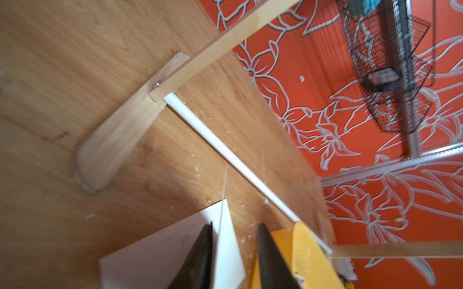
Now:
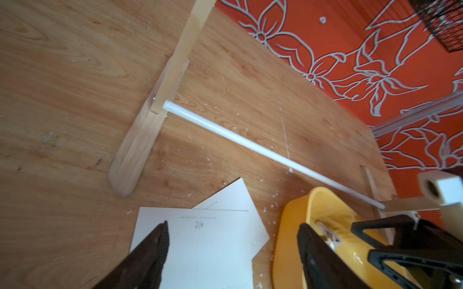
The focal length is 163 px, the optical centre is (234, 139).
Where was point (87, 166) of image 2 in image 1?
[44, 135]
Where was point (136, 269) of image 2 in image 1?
on the gripper
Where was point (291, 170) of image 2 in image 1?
[266, 201]
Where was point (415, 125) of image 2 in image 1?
[350, 183]
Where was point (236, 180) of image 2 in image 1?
[220, 200]
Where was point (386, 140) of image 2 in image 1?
[329, 191]
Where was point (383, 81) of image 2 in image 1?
[333, 141]
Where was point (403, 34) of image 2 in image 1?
[352, 110]
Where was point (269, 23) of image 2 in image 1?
[260, 65]
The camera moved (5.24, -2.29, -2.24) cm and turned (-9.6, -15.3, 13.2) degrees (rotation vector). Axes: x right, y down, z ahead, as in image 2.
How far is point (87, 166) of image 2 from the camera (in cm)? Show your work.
Same point in image 1: (44, 135)
Lens distortion: small
With the camera's turn undone = (44, 135) rotated by (9.6, 15.3, -13.2) degrees = (124, 141)
Parallax in x = 124 - 87 = 37 px
Pixels from centre = 124 - 234 = -110 px
Depth = (focal length × move right - pixels from centre × move ahead) / parallax = (163 × 5.24 - (-110) × (-2.24)) / 37 = (854.12 - 246.4) / 37 = 607.72 / 37 = 16.4 cm
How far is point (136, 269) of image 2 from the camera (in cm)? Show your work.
Same point in image 1: it moves with the camera, so can't triangulate
Depth by eye ≈ 6.5 cm
